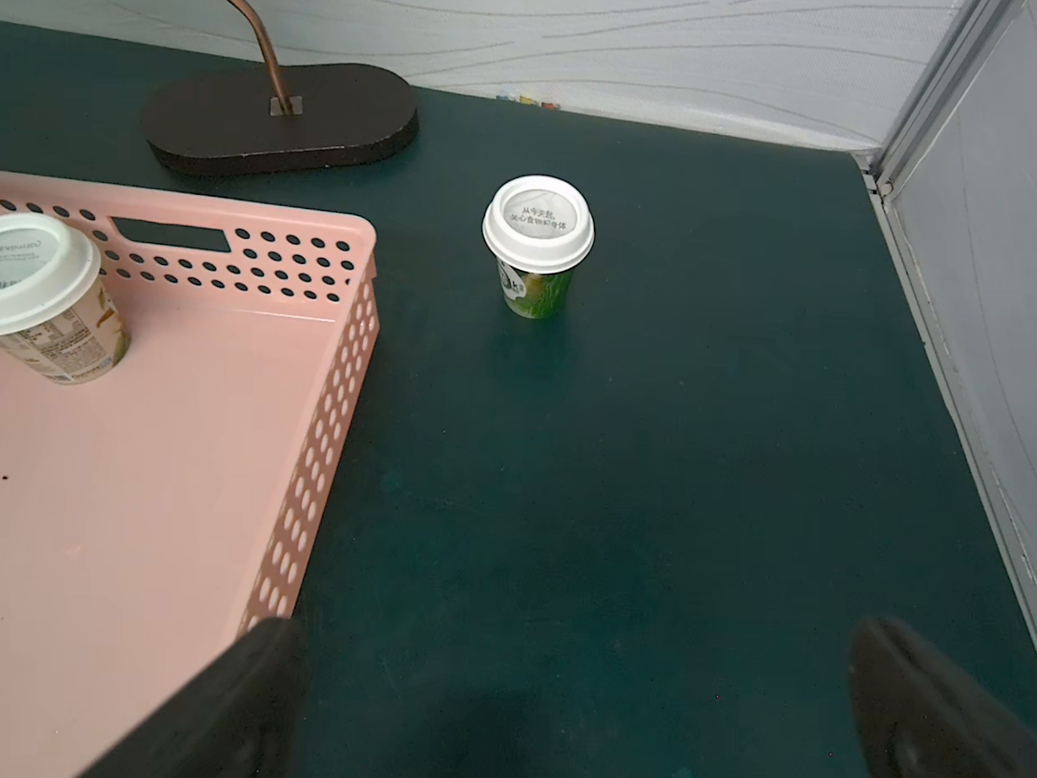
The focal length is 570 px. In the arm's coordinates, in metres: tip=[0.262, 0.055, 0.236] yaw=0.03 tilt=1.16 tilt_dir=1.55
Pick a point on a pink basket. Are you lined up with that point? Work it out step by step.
Pink basket: pixel (13, 544)
Where the gripper would land if lowered vertically: (511, 771)
Error right in the image: about -0.265 m
Error up in the image: about 0.084 m
Image right, in the arm's axes = (cos(yaw), sin(yaw)) = (cos(0.03), sin(0.03)) = (1.000, 0.030)
Image up, in the arm's axes = (-sin(yaw), cos(yaw)) = (-0.030, 1.000)
Move = error right * image right + error up * image up = -0.265 * (1.000, 0.030) + 0.084 * (-0.030, 1.000) = (-0.268, 0.076) m
Goal = tip + move = (0.262, 0.055) + (-0.268, 0.076) = (-0.006, 0.131) m
Length of the move = sqrt((-0.268)^2 + 0.076^2) = 0.279 m
Lined up (within 0.02 m)? 0.279 >= 0.02, so no
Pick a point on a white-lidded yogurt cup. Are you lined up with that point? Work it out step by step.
White-lidded yogurt cup: pixel (13, 288)
Where the gripper would land if lowered vertically: (511, 771)
Error right in the image: about -0.269 m
Error up in the image: about 0.174 m
Image right, in the arm's axes = (cos(yaw), sin(yaw)) = (cos(0.03), sin(0.03)) = (1.000, 0.030)
Image up, in the arm's axes = (-sin(yaw), cos(yaw)) = (-0.030, 1.000)
Move = error right * image right + error up * image up = -0.269 * (1.000, 0.030) + 0.174 * (-0.030, 1.000) = (-0.274, 0.166) m
Goal = tip + move = (0.262, 0.055) + (-0.274, 0.166) = (-0.012, 0.221) m
Length of the move = sqrt((-0.274)^2 + 0.166^2) = 0.320 m
Lined up (within 0.02 m)? 0.320 >= 0.02, so no
